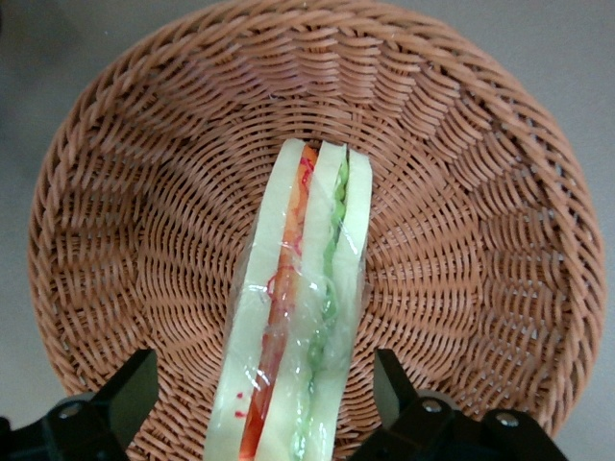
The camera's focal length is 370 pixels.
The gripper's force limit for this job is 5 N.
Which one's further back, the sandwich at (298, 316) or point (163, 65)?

Point (163, 65)

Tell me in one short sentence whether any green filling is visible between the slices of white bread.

Yes, there is green filling between two of the slices.

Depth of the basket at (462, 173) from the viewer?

19.7 cm

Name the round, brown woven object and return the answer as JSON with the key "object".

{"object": "wicker basket"}

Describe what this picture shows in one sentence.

A plastic-wrapped sandwich with white bread and red and green fillings lies in a round wicker basket, with two black gripper fingers at the bottom of the view.

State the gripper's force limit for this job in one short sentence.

The gripper's force limit is 5 N.

